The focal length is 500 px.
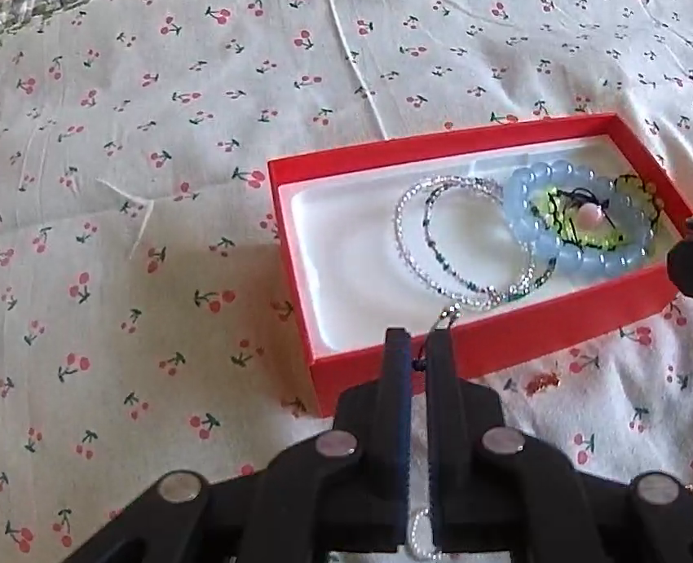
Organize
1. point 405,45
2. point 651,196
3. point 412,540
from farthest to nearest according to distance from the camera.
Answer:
point 405,45, point 651,196, point 412,540

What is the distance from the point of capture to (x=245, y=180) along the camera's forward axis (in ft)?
0.840

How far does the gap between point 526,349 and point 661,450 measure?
0.275ft

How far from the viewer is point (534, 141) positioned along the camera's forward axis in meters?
0.223

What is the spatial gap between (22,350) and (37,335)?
12 millimetres

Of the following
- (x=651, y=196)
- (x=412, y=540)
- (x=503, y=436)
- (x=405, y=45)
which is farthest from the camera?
(x=405, y=45)

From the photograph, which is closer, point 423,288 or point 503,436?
point 503,436

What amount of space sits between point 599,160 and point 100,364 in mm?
258

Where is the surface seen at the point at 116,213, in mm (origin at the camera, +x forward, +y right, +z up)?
(250, -125, 33)

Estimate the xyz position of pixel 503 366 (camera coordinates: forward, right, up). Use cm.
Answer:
(20.5, 6.6, -3.7)

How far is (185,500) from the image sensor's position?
0.236ft

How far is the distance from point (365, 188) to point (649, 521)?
0.178 meters

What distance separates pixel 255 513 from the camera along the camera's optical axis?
69 millimetres

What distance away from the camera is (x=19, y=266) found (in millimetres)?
236

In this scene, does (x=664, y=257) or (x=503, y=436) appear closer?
(x=503, y=436)

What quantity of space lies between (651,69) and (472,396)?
33.1 centimetres

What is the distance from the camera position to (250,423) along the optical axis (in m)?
0.195

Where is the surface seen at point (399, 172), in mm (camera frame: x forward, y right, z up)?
(215, 23, 48)

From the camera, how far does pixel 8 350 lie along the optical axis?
0.214m

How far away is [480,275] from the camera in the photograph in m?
0.194

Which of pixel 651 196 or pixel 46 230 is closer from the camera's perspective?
pixel 651 196

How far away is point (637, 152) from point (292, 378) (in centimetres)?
19.5

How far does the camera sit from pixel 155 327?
216mm
